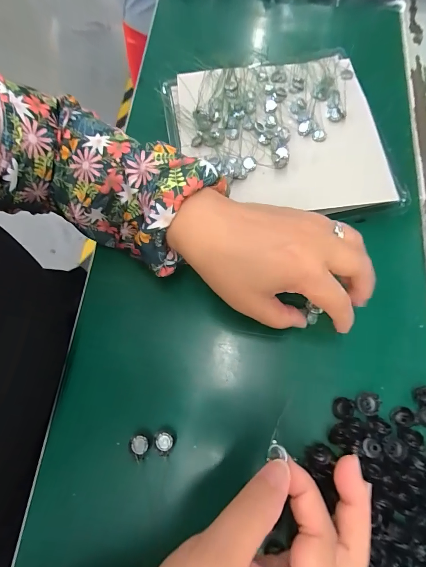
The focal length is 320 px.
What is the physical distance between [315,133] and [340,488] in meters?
0.294

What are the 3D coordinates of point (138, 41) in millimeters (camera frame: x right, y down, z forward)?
(-212, -695, 930)

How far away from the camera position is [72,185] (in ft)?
0.835

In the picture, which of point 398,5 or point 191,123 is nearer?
point 191,123

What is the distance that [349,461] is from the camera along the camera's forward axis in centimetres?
17.7

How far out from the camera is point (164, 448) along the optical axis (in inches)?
9.13

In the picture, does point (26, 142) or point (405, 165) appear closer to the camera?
point (26, 142)

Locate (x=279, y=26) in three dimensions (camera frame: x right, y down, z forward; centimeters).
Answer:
(9.3, -36.0, 45.1)

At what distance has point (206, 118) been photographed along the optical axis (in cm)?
32.5

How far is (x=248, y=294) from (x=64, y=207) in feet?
0.570

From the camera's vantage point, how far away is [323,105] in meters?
0.320

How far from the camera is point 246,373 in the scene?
282 mm

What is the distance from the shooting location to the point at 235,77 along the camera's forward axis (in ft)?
1.111

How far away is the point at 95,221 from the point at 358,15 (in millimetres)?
431

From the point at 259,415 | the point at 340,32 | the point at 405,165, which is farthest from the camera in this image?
the point at 340,32

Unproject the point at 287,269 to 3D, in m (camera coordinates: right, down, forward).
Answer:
(0.045, -0.009, 0.191)

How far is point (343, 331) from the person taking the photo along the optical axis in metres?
0.231

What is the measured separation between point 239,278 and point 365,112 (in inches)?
9.27

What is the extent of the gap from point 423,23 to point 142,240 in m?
0.450

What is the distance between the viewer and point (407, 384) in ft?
0.796

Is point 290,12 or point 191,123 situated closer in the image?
point 191,123

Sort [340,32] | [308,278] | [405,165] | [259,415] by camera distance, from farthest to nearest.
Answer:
[340,32] > [405,165] > [259,415] > [308,278]

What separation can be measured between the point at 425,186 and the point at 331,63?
0.166 meters
